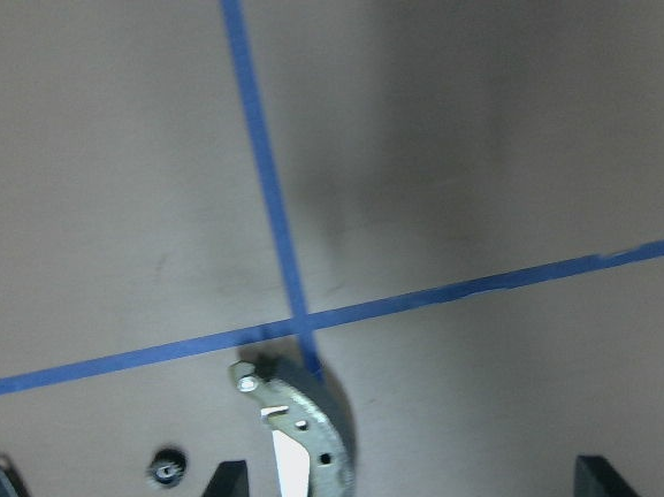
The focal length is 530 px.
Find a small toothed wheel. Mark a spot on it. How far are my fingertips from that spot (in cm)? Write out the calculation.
Where the fingertips would meet: at (408, 469), depth ≈ 16.0 cm
Small toothed wheel: at (165, 472), depth ≈ 32.7 cm
Forward = object depth − fingertip depth = 32.7 − 16.0 = 16.7 cm
Right of the fingertips ≈ -13.6 cm
Down from the fingertips ≈ 6.1 cm
Distance = √(forward² + right² + down²) = √(16.7² + (-13.6)² + 6.1²) = 22.4 cm
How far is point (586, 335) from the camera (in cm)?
32.3
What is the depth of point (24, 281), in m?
0.30
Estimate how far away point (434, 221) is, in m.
0.30
